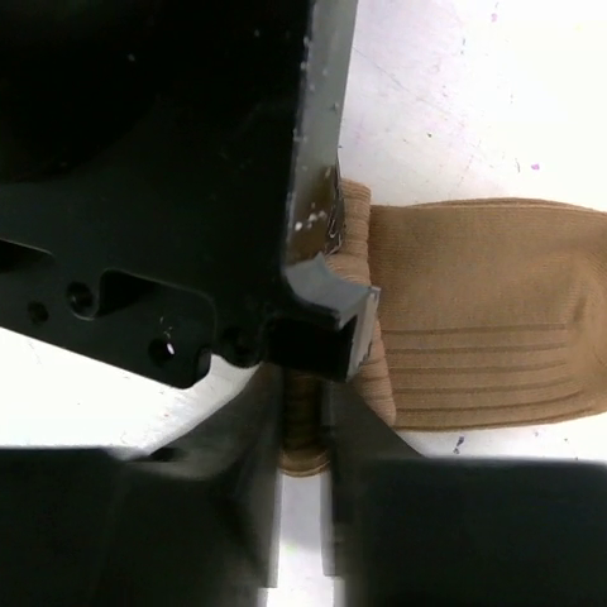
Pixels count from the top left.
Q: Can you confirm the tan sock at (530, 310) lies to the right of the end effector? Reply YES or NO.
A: YES
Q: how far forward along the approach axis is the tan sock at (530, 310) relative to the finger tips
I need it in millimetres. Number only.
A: 27
